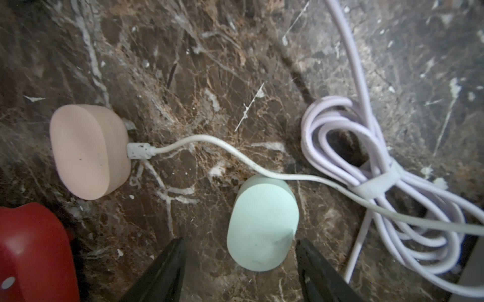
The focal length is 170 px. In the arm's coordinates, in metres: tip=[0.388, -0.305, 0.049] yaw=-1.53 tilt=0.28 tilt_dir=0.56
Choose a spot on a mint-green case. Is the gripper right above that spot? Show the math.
Mint-green case: at (261, 221)
Spot straight below the gripper: (242, 234)
Error right in the image ≈ 0.011 m
Error up in the image ≈ 0.009 m
Image right, in the arm's axes = (cos(yaw), sin(yaw)) = (cos(-1.53), sin(-1.53)) = (0.041, -0.999)
Image up, in the arm's axes = (-sin(yaw), cos(yaw)) = (0.999, 0.041)
Move = error right × image right + error up × image up = 0.011 × (0.041, -0.999) + 0.009 × (0.999, 0.041) = (0.009, -0.011) m
Target = tip + move = (0.388, -0.305) + (0.009, -0.011) = (0.397, -0.316) m
Distance to move = √(0.009² + (-0.011)²) = 0.014 m
Lined up (within 0.02 m)? 0.014 < 0.02, so yes
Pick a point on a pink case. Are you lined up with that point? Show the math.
Pink case: at (88, 152)
Spot straight below the gripper: (242, 234)
Error right in the image ≈ -0.097 m
Error up in the image ≈ 0.047 m
Image right, in the arm's axes = (cos(yaw), sin(yaw)) = (cos(-1.53), sin(-1.53)) = (0.041, -0.999)
Image up, in the arm's axes = (-sin(yaw), cos(yaw)) = (0.999, 0.041)
Move = error right × image right + error up × image up = -0.097 × (0.041, -0.999) + 0.047 × (0.999, 0.041) = (0.043, 0.099) m
Target = tip + move = (0.388, -0.305) + (0.043, 0.099) = (0.431, -0.206) m
Distance to move = √(0.043² + 0.099²) = 0.108 m
Lined up (within 0.02 m)? 0.108 ≥ 0.02, so no
